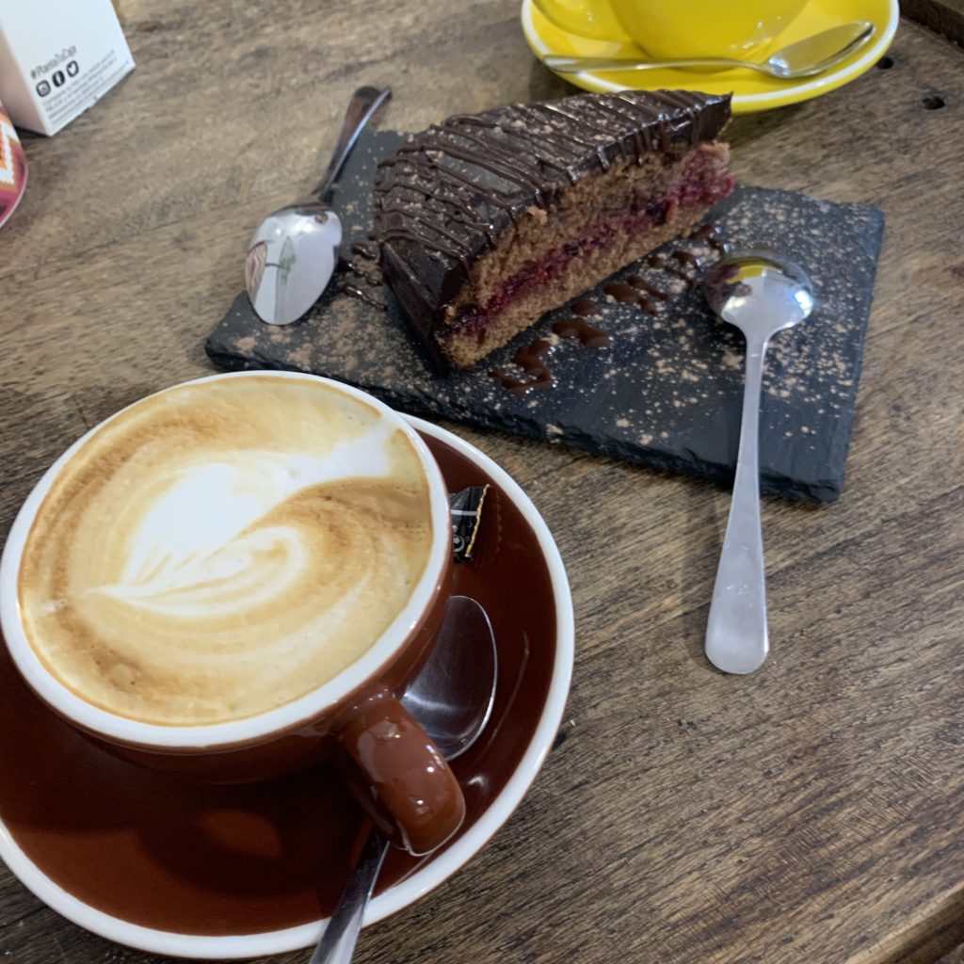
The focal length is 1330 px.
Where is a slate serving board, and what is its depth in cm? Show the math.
Location: (639, 362)
Opposite edges: (210, 338), (856, 358)
Span in the image = √((856 - 210)² + (358 - 338)²) = 646 px
True span ≈ 20.3 cm
Depth = focal length × true span / span in the image = 1330 × 20.3 / 646 = 41.8 cm
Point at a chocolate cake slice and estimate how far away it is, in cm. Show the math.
Location: (539, 206)
Opposite edges: (387, 279), (728, 120)
Span in the image = √((728 - 387)² + (279 - 120)²) = 376 px
True span ≈ 12.2 cm
Depth = focal length × true span / span in the image = 1330 × 12.2 / 376 = 43.2 cm
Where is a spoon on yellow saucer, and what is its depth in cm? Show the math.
Location: (773, 67)
Opposite edges: (551, 70), (872, 35)
Span in the image = √((872 - 551)² + (70 - 35)²) = 323 px
True span ≈ 12.1 cm
Depth = focal length × true span / span in the image = 1330 × 12.1 / 323 = 49.8 cm
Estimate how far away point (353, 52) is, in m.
0.543
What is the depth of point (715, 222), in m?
0.461
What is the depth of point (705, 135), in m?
0.451
